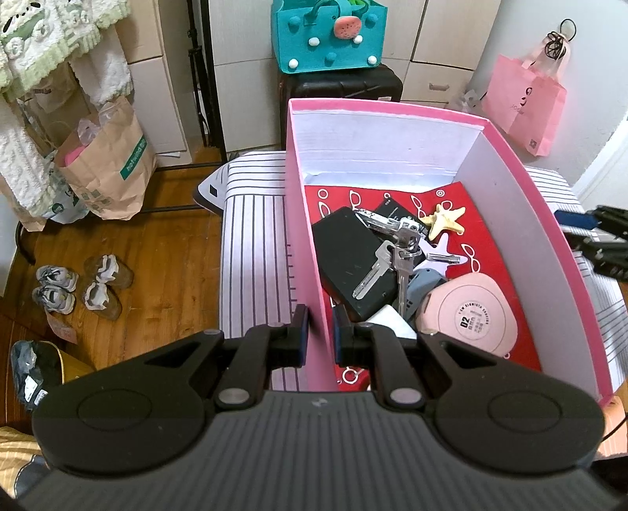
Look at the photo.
Estimate the true distance between pixel <397, 140> and pixel <179, 154>. Answer: 44.8 inches.
Tell me by how much pixel <351, 78> is farther from the camera than pixel <397, 140>. Answer: 18.3 inches.
What is the depth value of pixel <533, 254>? Answer: 8.3 inches.
camera to pixel <190, 282> distance pls Answer: 37.1 inches.
